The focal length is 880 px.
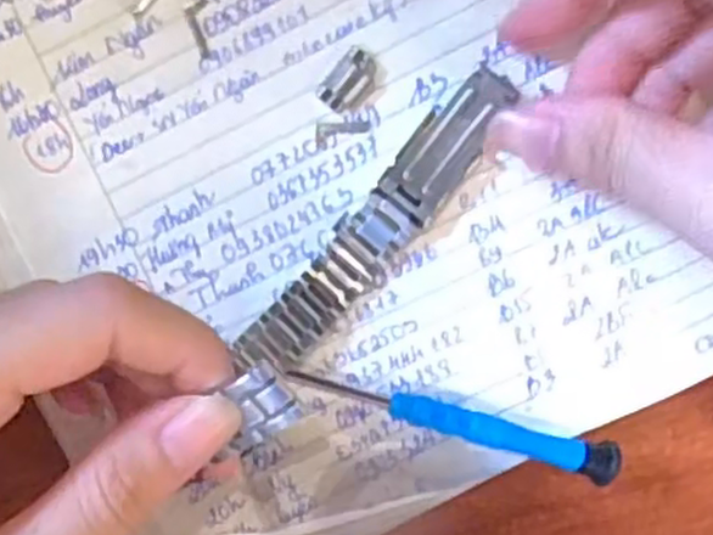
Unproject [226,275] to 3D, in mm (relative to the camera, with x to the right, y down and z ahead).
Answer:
(-32, 2, 213)

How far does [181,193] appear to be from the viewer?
0.21 metres

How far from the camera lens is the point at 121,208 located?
8.20 inches

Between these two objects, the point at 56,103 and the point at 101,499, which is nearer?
the point at 101,499

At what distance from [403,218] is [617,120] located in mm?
48

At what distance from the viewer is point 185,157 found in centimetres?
21.2

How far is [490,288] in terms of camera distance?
8.80 inches

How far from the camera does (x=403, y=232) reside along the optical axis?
0.22 metres

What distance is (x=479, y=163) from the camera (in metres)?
0.22

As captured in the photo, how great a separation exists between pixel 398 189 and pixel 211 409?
0.08 metres

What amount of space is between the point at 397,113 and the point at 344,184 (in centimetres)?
2.0

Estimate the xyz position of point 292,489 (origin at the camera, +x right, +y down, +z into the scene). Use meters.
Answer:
(-0.016, 0.054, 0.211)

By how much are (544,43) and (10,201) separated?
0.12m

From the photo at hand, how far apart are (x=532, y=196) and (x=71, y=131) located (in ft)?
0.36

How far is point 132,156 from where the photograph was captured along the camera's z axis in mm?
209

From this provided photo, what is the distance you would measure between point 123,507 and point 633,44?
144mm

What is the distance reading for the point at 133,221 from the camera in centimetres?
20.9

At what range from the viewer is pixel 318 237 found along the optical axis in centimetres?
21.7

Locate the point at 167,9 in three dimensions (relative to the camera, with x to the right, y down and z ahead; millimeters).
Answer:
(-45, -60, 209)
